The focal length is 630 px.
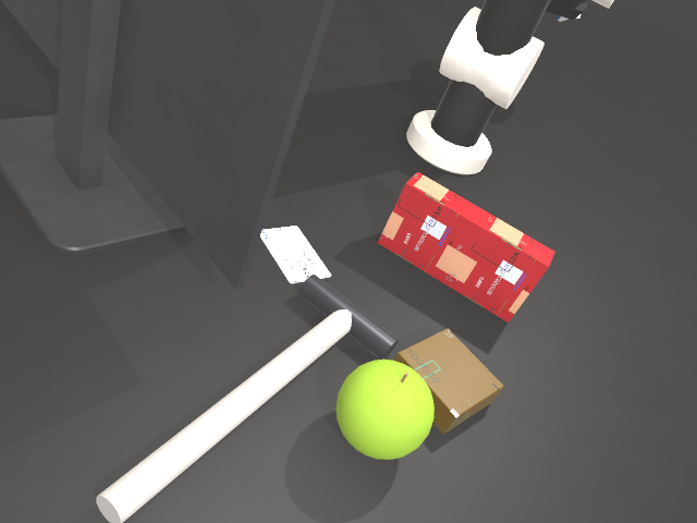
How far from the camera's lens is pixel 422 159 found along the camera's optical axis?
96.8 centimetres

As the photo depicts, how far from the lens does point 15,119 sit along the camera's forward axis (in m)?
0.698

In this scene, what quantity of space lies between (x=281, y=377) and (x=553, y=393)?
31.2 centimetres

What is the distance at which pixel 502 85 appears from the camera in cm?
87.7

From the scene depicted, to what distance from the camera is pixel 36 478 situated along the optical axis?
0.435 m

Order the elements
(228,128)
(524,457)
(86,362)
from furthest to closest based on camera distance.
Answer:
(524,457)
(86,362)
(228,128)

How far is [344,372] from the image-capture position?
0.600 meters

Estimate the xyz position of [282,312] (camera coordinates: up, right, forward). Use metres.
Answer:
(-0.051, -0.066, 0.631)

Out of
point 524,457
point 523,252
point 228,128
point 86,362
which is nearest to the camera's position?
point 228,128

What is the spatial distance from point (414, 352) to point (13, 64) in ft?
2.026

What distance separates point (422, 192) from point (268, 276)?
0.647 feet

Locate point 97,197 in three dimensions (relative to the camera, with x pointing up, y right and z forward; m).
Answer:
(0.066, -0.259, 0.649)

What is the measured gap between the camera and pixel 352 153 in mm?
911

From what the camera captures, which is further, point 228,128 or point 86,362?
point 86,362

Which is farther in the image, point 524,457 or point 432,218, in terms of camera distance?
point 432,218

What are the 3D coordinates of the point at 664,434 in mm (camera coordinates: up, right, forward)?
(-189, 346, 687)

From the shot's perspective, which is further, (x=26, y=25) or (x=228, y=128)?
(x=26, y=25)

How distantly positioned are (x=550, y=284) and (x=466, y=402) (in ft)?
1.013

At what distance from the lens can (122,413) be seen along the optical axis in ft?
1.617

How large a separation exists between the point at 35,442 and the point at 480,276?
48.0 centimetres

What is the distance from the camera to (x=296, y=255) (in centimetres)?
70.1

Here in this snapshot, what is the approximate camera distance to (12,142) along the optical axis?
0.668 metres

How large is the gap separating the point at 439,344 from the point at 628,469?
8.96 inches
